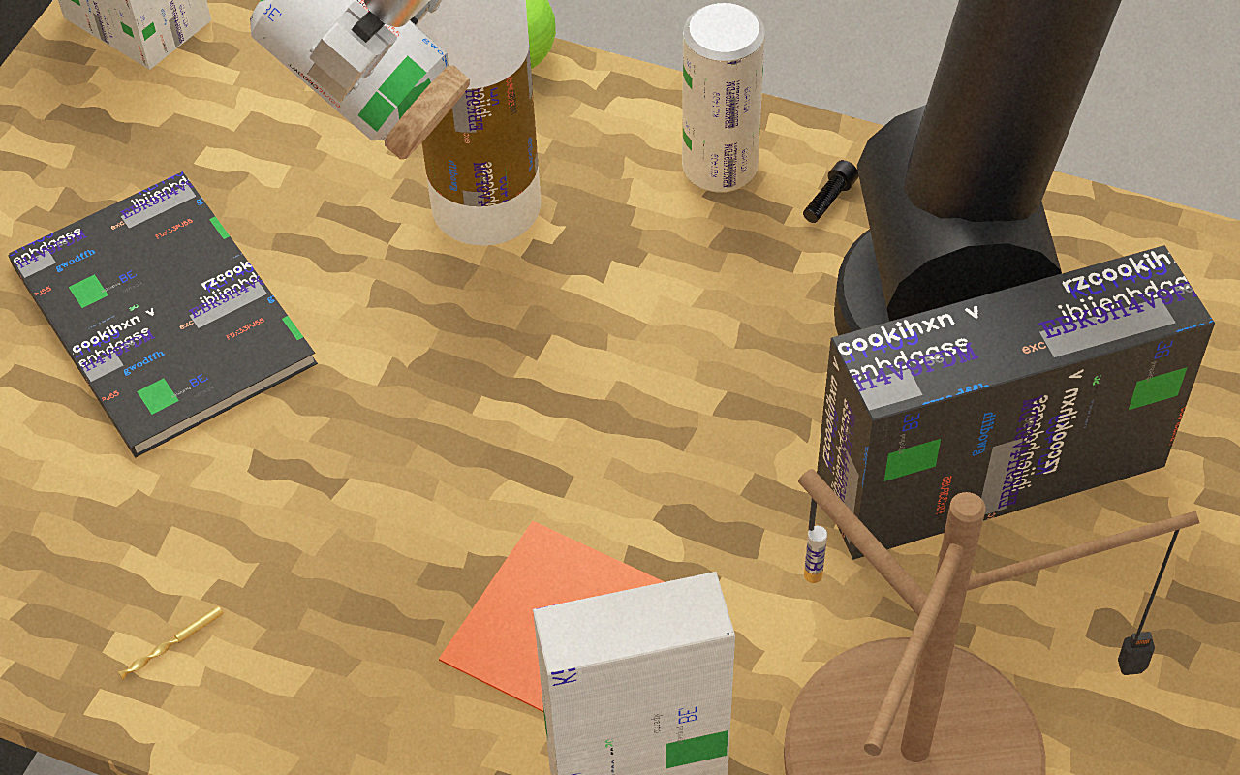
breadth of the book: 0.13 m
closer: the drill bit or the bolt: the drill bit
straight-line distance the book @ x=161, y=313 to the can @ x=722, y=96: 0.40 m
